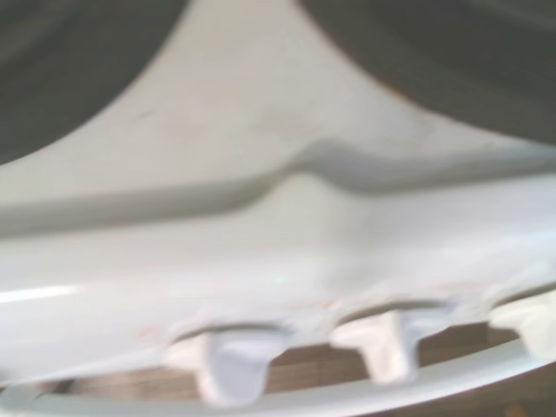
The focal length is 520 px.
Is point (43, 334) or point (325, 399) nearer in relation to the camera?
point (43, 334)

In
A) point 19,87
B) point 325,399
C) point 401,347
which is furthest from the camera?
point 325,399

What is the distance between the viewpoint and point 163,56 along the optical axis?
0.17 m

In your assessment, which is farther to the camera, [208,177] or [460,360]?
[460,360]

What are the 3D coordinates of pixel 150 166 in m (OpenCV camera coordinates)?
(-0.045, -0.015, 0.174)

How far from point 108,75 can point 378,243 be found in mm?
102

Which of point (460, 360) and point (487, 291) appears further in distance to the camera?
point (460, 360)

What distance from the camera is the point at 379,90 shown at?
17.7cm

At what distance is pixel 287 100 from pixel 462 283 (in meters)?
0.10

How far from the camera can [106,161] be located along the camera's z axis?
0.17m

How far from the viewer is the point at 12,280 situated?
0.16 metres

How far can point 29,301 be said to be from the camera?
16.7 cm

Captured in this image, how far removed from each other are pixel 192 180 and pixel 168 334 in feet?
0.22

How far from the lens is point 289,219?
166mm

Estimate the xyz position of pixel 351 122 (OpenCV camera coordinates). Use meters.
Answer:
(0.022, -0.030, 0.177)

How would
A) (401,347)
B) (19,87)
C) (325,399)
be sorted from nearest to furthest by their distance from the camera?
(19,87), (401,347), (325,399)

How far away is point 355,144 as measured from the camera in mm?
177

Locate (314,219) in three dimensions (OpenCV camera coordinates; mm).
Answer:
(9, 2, 167)

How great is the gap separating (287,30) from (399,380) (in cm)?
14.4

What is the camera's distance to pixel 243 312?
19.3cm

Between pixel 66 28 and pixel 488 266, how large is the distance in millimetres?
160

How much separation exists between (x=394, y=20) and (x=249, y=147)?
62 mm

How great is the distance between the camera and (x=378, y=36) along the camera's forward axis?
0.17 meters
